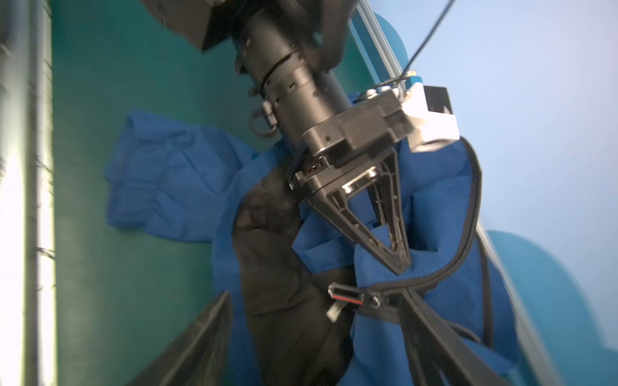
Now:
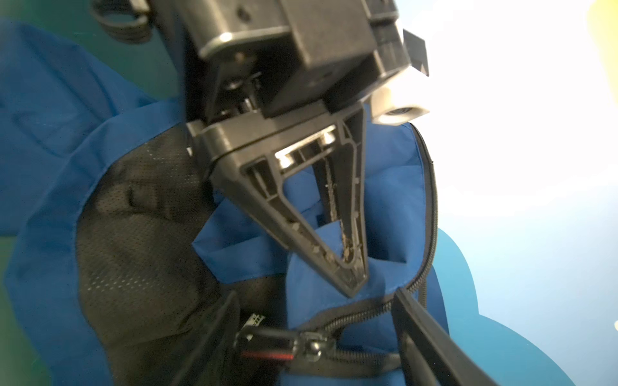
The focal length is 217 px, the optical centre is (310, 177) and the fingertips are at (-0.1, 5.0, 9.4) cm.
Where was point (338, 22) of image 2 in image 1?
[367, 125]
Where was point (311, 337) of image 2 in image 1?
[372, 293]
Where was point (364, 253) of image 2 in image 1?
[406, 246]
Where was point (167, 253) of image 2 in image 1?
[278, 252]
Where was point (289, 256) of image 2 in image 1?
[354, 246]
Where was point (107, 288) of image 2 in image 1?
[252, 270]
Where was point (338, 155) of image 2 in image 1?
[381, 181]
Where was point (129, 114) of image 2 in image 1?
[249, 165]
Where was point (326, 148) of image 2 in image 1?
[372, 179]
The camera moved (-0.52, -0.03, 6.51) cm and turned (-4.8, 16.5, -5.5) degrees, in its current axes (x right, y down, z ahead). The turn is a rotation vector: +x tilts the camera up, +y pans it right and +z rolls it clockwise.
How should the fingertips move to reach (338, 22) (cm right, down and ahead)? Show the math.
Match in image 1: (367, 125)
Lens distortion: small
Corrected for the turn = (367, 125) rotated by (4.8, -16.5, 5.5) degrees = (309, 110)
Shift in y = 110 - 22 = 88 px
Pixels from centre = 110 - 177 = -67 px
Depth = (focal length * move down - pixels from centre * move ahead) / shift = (217 * (-0.03) - (-67) * 6.51) / 88 = (-6.51 - (-436.17)) / 88 = 429.66 / 88 = 4.9 cm
Right of the camera ~ 0.6 cm
Down from the camera ~ -3.2 cm
From the fingertips = (right, down, depth) - fingertips = (0.6, -3.2, 4.9) - (-0.1, 5.0, 9.4) = (0.7, -8.2, -4.5) cm
Between the fingers? no
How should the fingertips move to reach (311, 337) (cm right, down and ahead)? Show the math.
Match in image 1: (372, 293)
Lens distortion: small
Corrected for the turn = (372, 293) rotated by (4.8, -16.5, 5.5) degrees = (297, 269)
Shift in y = 269 - 337 = -68 px
Pixels from centre = 269 - 177 = 92 px
Depth = (focal length * move down - pixels from centre * move ahead) / shift = (217 * (-0.03) - 92 * 6.51) / (-68) = (-6.51 - 598.92) / (-68) = -605.43 / (-68) = 8.9 cm
Right of the camera ~ 0.0 cm
Down from the camera ~ 6.2 cm
From the fingertips = (right, down, depth) - fingertips = (0.0, 6.2, 8.9) - (-0.1, 5.0, 9.4) = (0.1, 1.2, -0.5) cm
Between the fingers? yes
